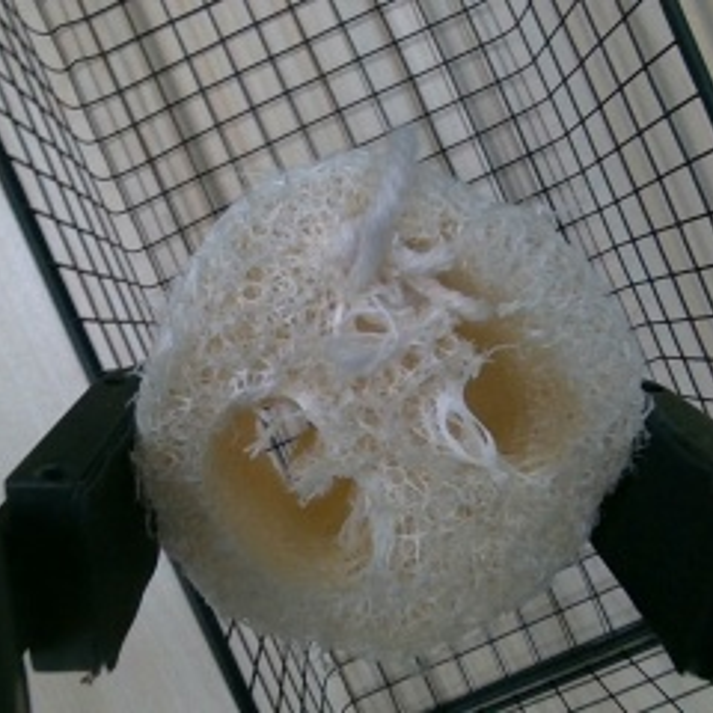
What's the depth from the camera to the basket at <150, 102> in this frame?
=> 0.216 meters
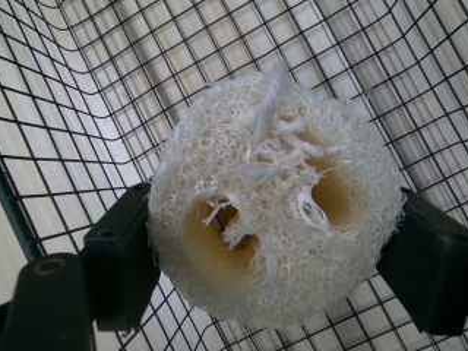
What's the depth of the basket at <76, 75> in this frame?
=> 0.168 meters
